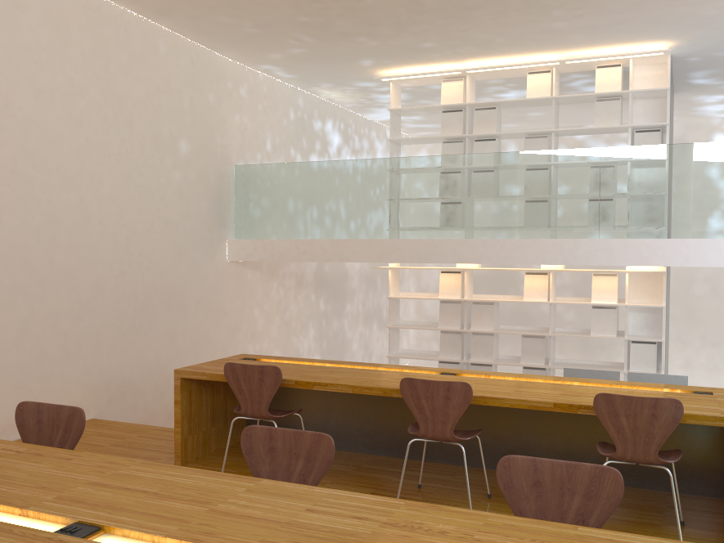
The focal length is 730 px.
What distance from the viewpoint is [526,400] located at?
364cm

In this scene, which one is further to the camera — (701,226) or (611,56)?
(611,56)

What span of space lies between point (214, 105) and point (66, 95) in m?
1.90

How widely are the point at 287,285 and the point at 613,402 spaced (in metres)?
5.69

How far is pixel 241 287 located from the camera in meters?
7.73

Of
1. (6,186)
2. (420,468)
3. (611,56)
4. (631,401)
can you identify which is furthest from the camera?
(611,56)

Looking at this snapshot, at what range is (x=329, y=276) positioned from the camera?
962 cm

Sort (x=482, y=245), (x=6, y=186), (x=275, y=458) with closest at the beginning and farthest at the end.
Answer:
(x=275, y=458)
(x=6, y=186)
(x=482, y=245)

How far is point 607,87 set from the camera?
7.12m

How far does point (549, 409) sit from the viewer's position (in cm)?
359

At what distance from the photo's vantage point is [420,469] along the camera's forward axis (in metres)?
4.09

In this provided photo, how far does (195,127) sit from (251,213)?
1.04 metres

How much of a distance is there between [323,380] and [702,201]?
11.6ft

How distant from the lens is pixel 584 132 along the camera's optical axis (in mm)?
7295

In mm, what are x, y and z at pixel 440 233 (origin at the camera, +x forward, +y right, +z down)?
(6651, 721, -349)

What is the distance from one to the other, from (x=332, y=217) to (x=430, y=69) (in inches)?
81.6

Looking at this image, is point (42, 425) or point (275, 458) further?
point (42, 425)

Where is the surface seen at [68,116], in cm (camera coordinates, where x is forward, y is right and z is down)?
(555, -223, -117)

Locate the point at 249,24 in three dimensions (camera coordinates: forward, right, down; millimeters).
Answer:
(6500, -1004, -2196)

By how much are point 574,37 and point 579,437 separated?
3.95 meters

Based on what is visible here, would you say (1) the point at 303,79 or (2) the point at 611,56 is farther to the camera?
(1) the point at 303,79

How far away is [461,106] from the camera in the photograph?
7.72 m

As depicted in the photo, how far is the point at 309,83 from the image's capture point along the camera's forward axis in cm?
853
